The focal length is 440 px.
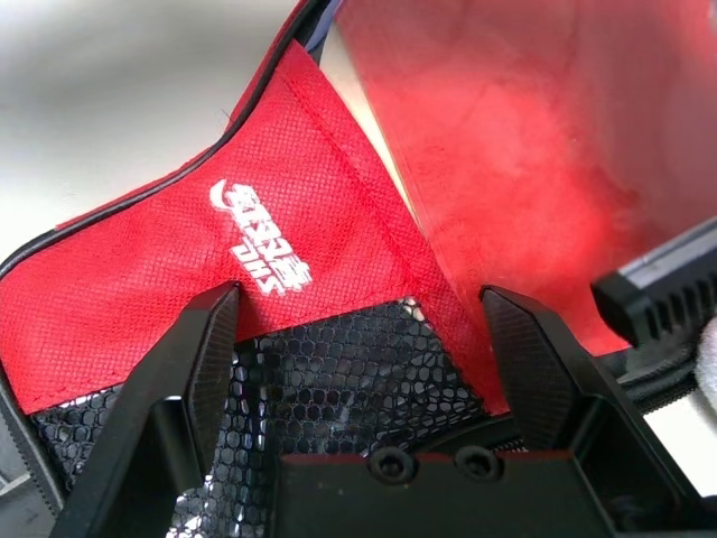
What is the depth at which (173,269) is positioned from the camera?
0.148 m

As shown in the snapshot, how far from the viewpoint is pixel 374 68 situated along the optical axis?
15.7 cm

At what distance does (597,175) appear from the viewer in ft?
0.520

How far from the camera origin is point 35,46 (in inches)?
6.25

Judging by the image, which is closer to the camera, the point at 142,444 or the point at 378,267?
the point at 142,444

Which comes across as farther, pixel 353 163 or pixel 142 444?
pixel 353 163

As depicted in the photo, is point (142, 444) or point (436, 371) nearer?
point (142, 444)

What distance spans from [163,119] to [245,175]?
3.9 centimetres

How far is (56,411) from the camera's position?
148 mm

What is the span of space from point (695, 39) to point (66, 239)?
0.769ft

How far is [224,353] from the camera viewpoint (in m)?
0.113

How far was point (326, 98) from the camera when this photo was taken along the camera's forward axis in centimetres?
15.2

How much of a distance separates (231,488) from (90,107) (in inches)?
5.69

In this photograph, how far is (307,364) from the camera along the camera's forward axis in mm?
154

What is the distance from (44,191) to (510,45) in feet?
0.577

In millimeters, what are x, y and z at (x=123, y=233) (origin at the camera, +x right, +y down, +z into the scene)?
(-79, -12, 151)

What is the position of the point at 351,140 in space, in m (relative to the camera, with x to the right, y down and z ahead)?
(0.000, -0.044, 0.151)
